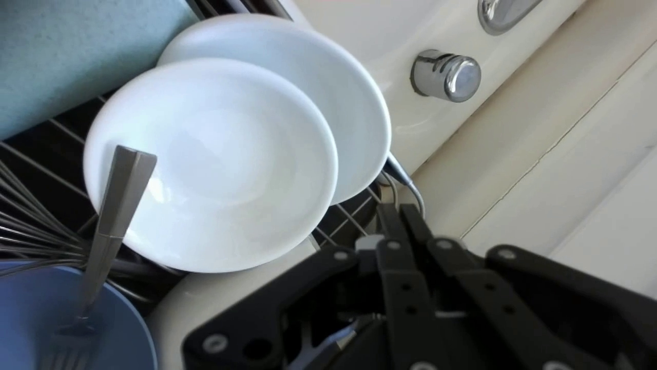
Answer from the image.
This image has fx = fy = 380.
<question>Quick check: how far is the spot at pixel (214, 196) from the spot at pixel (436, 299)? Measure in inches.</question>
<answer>Approximately 6 in</answer>
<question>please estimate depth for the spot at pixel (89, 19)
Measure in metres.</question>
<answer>Approximately 0.16 m</answer>
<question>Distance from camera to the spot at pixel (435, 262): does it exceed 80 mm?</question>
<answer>Yep</answer>
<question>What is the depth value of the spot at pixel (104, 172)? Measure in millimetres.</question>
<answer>Approximately 193 mm</answer>
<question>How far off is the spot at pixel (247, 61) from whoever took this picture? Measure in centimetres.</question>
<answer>Approximately 18 cm</answer>
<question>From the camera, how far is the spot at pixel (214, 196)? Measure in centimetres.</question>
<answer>Approximately 24 cm</answer>
